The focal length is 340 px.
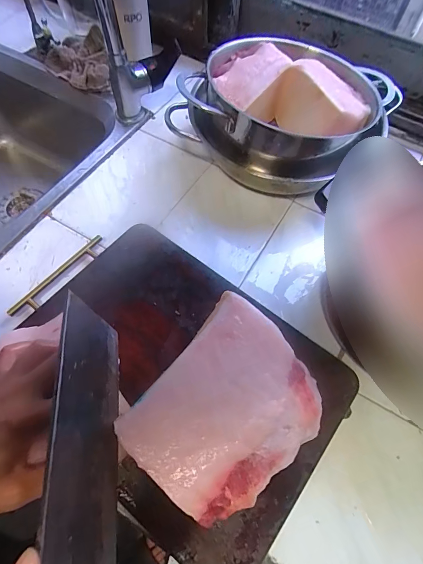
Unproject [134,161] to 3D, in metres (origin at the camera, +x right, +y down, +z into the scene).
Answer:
(-0.128, -0.200, 0.561)

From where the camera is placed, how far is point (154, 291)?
1.378 feet

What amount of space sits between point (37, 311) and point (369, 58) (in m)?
0.687

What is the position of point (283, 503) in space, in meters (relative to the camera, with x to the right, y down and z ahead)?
(0.069, 0.214, 0.325)

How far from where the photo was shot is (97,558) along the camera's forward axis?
8.33 inches

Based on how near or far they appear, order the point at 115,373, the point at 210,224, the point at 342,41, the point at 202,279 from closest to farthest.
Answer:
1. the point at 115,373
2. the point at 202,279
3. the point at 210,224
4. the point at 342,41

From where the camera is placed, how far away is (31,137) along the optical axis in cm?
78.5

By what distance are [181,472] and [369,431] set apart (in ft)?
0.768

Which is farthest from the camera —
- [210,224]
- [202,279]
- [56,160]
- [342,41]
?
[56,160]

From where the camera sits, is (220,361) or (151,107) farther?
(151,107)

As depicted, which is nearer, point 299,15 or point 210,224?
point 210,224

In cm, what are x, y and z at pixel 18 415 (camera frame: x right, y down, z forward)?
(-13.6, 9.4, 23.7)

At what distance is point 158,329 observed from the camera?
39.8 cm

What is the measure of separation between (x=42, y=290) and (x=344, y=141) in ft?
1.479

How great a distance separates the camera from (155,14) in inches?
24.54

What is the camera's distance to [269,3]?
0.620 m

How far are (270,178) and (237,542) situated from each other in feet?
1.340

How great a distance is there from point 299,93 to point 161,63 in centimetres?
22.6

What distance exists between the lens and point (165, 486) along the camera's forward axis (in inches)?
9.28

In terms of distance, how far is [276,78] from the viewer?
513 millimetres

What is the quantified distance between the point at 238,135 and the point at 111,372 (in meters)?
0.342

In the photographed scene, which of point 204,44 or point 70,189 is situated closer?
point 70,189

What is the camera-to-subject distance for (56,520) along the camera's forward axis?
183 mm
